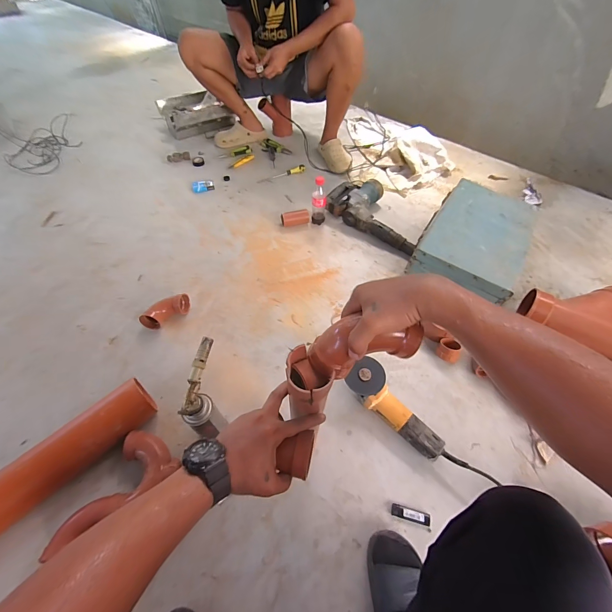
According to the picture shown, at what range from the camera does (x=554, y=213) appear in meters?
1.242

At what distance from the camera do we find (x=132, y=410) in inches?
26.91

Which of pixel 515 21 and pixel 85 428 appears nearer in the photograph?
pixel 85 428

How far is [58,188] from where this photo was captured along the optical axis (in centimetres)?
125.4

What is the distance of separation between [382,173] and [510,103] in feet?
2.624

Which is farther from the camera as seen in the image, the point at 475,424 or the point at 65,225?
the point at 65,225

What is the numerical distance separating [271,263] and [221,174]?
595 mm

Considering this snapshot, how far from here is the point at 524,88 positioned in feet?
4.743

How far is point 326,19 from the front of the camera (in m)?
1.125

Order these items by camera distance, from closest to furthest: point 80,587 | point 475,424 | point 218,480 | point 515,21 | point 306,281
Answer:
point 80,587 → point 218,480 → point 475,424 → point 306,281 → point 515,21

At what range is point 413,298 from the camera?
31.9 centimetres

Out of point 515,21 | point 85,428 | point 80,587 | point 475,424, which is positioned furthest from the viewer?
point 515,21

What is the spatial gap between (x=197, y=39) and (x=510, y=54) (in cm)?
140.8

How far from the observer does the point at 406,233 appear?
3.890 ft

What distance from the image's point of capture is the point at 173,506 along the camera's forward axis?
1.015 ft

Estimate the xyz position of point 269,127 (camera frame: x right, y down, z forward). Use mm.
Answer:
(-186, -916, 1565)

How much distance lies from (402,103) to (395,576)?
7.424 ft

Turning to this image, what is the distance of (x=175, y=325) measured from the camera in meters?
0.895

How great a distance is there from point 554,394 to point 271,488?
0.321 meters

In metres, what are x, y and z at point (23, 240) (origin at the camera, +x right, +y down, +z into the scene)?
(-0.992, -0.228, 1.071)

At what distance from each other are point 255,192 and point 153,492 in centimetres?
120.7

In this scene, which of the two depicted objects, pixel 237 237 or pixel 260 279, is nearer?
pixel 260 279

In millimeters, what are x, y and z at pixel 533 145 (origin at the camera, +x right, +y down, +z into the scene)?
(1125, -793, 1507)
